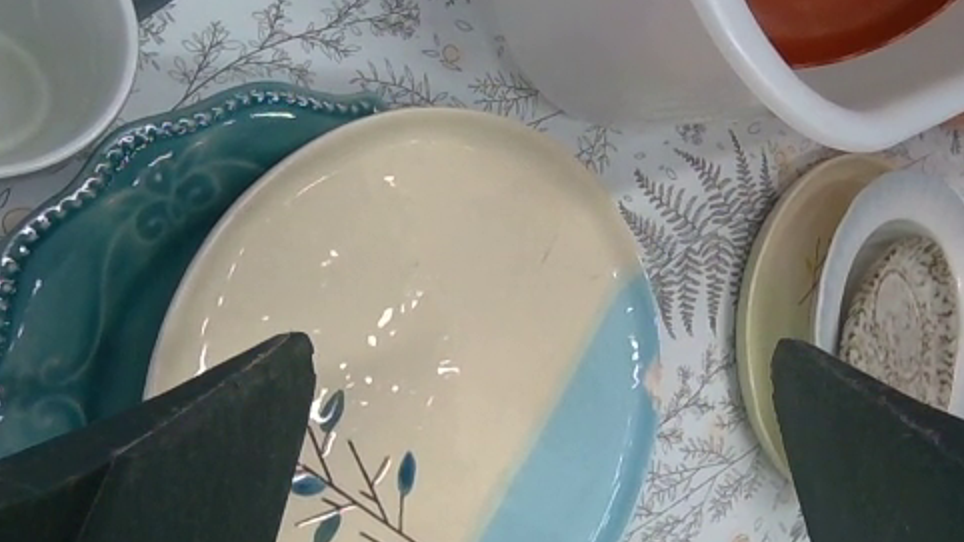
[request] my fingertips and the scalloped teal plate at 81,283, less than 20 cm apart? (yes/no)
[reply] yes
